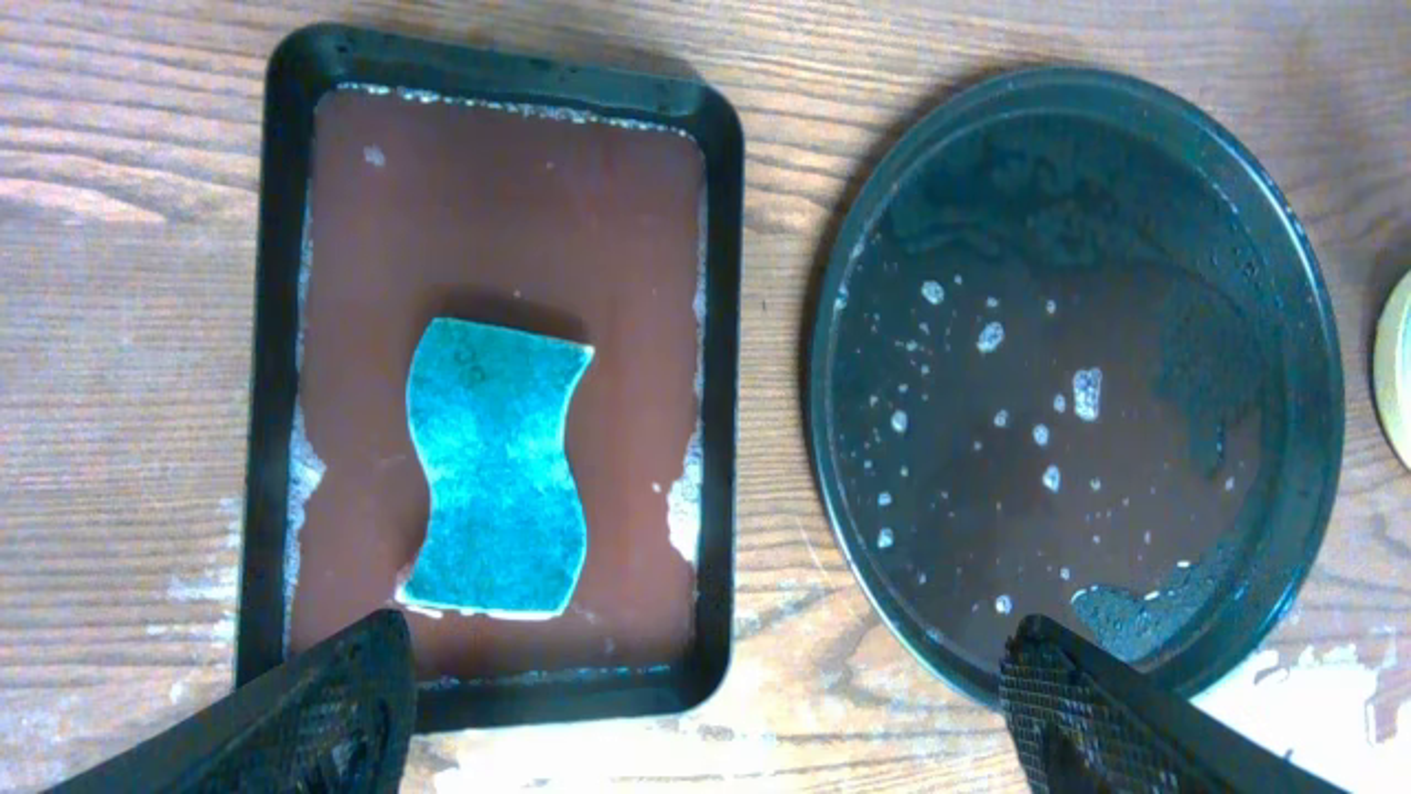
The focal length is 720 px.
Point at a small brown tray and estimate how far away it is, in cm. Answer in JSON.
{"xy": [351, 263], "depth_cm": 29.9}
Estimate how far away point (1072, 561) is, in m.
0.397
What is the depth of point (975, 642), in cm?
37.9
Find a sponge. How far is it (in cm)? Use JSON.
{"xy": [497, 497], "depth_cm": 29.2}
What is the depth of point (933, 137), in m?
0.371
